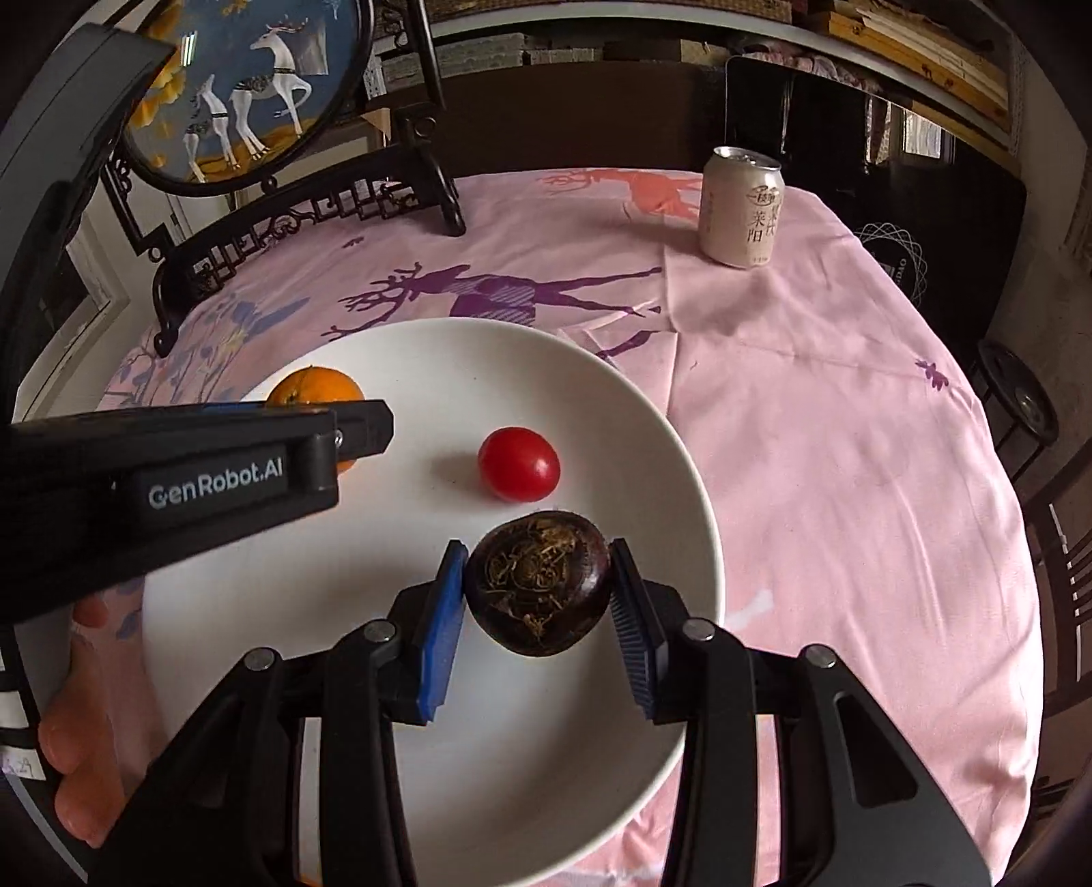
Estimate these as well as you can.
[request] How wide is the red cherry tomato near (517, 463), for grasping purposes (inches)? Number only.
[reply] 1.2
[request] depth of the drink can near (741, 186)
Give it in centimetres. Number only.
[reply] 23.2
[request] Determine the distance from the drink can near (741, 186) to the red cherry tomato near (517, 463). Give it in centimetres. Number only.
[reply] 25.5
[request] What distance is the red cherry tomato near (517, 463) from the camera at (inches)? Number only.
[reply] 6.2
